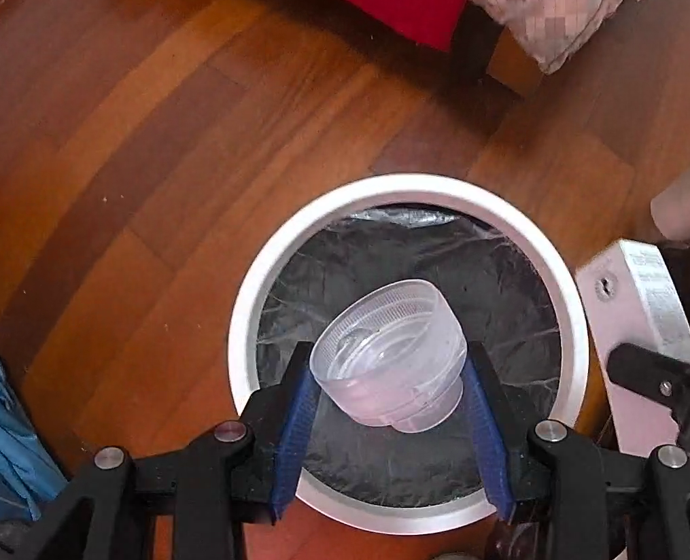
Please tell me whether pixel (134, 24) or pixel (71, 379) is farther from the camera. Use a full sentence.

Of the pair pixel (134, 24) and pixel (71, 379), the one farther out is pixel (134, 24).

Where in the image can you see a wooden floor?

(147, 108)

Find the white round trash bin and give the pixel.

(276, 257)

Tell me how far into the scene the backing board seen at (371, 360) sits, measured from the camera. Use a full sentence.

I can't see the backing board here.

